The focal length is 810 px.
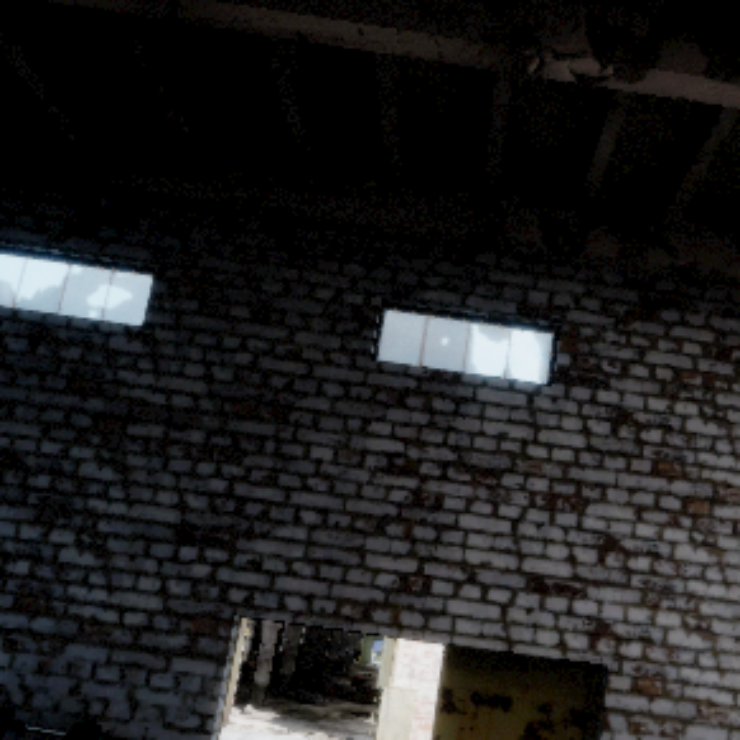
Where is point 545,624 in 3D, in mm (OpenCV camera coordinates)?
(2589, 3772, 11433)

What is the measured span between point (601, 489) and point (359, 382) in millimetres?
4076

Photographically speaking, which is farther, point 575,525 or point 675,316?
point 675,316

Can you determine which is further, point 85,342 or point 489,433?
point 85,342

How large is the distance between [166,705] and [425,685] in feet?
62.8

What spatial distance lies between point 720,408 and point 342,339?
606 cm

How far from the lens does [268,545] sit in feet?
39.9

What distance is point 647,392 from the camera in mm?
12372

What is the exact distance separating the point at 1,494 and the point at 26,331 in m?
2.52

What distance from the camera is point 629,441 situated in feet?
39.9

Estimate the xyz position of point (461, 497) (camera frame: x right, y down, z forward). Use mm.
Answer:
(1409, 1960, 12129)

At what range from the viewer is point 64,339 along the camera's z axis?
13.4 m

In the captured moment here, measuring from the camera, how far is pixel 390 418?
1260 centimetres

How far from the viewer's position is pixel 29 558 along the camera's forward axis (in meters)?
12.4

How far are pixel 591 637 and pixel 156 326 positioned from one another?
8.16m

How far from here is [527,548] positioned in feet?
38.7

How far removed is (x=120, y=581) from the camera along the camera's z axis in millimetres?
12189

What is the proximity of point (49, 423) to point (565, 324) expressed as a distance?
8.02m

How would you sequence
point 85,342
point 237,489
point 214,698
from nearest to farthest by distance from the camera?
point 214,698 < point 237,489 < point 85,342

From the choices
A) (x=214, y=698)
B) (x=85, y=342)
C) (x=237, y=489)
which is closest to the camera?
(x=214, y=698)

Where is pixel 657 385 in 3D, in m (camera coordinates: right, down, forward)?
(4.55, 0.26, 12.40)

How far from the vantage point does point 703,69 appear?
8.63 metres
